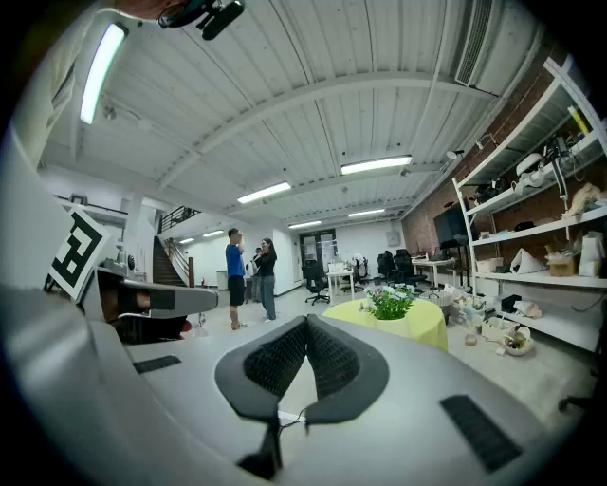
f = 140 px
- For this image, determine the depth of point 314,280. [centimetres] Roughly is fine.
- 370 cm.
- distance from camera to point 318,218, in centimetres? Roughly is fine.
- 579 cm.
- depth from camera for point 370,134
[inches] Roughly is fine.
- 80 in.
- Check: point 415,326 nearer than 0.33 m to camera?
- No.
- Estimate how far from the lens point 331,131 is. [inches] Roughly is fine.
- 79 in.
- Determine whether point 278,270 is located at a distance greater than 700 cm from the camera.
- No.
